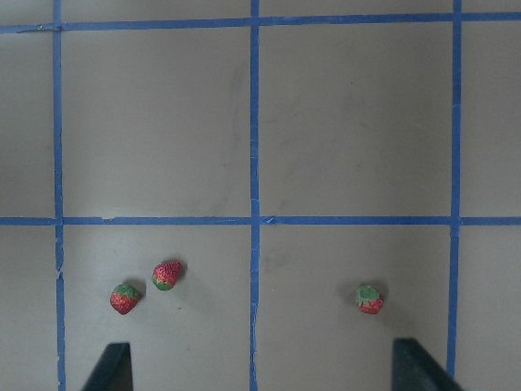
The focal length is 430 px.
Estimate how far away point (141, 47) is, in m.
0.522
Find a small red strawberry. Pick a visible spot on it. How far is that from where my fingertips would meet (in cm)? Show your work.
Where the fingertips would meet: pixel (259, 351), depth ≈ 16.0 cm
Small red strawberry: pixel (126, 296), depth ≈ 50.7 cm
Forward = object depth - fingertip depth = 50.7 - 16.0 = 34.7 cm
Right of the fingertips ≈ -13.1 cm
Down from the fingertips ≈ 6.0 cm
Total distance = √(forward² + right² + down²) = √(34.7² + (-13.1)² + 6.0²) = 37.6 cm
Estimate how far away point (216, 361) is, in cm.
52.8
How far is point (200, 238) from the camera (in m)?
0.526
